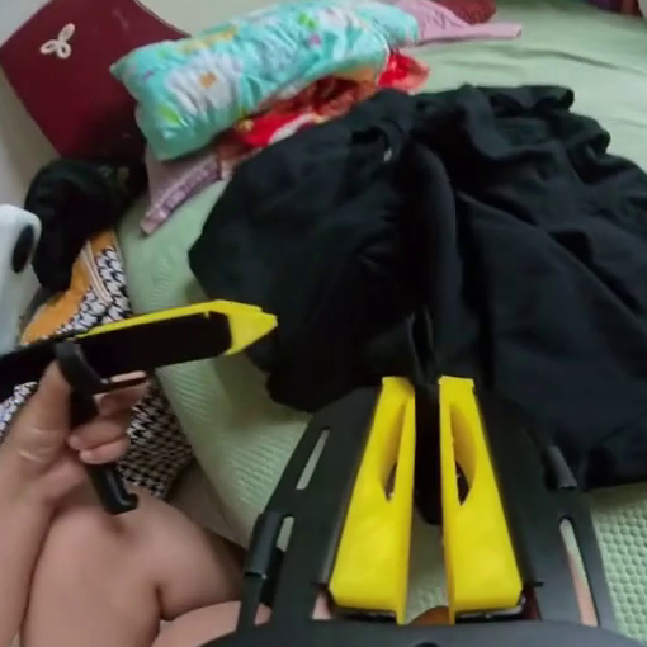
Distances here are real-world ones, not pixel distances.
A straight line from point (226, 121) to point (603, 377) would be five hundred fifty-two millimetres long.
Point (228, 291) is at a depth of three hundred twenty-three millimetres.
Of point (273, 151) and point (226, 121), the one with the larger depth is point (226, 121).
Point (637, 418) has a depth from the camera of one hundred forty millimetres.
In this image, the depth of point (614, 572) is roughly one hundred seven millimetres.
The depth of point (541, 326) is one hundred seventy-six millimetres.
